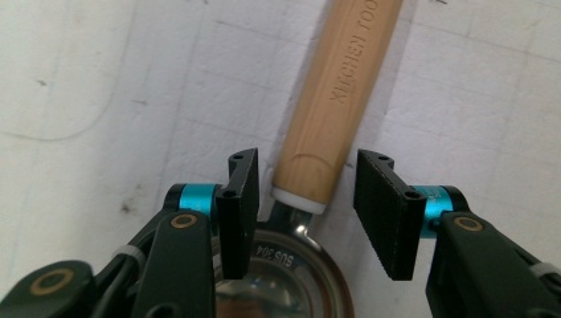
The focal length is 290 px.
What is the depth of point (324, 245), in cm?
11.3
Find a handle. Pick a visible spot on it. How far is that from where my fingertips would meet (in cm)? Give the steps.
Where the fingertips would meet: pixel (305, 178), depth ~ 11.4 cm
Handle: pixel (338, 100), depth ~ 9.5 cm
Ahead = object depth - fingertip depth = 9.5 - 11.4 = -1.9 cm
Right of the fingertips ~ 0.9 cm
Down from the fingertips ~ -2.7 cm
Straight-line distance = sqrt(ahead**2 + right**2 + down**2) = sqrt((-1.9)**2 + 0.9**2 + (-2.7)**2) = 3.4 cm
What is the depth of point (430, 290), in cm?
7.0
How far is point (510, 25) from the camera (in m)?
0.111
